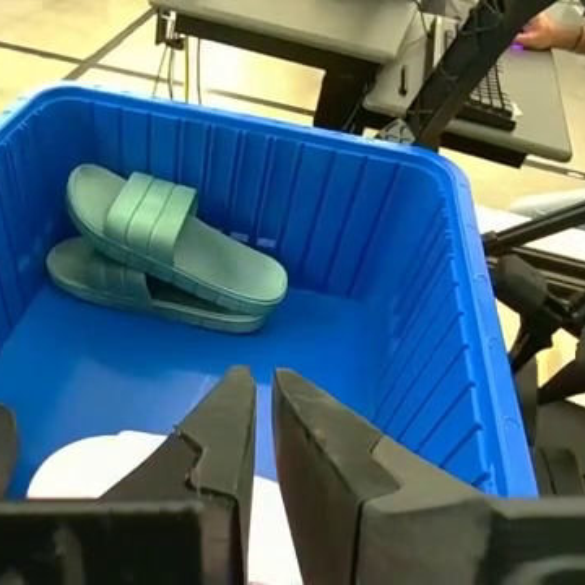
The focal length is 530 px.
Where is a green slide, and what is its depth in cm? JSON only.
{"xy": [134, 216], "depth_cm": 52.3}
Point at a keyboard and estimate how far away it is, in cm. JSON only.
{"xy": [488, 108], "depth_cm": 86.4}
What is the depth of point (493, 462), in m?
0.298
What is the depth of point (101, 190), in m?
0.556
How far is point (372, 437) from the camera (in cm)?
7.3
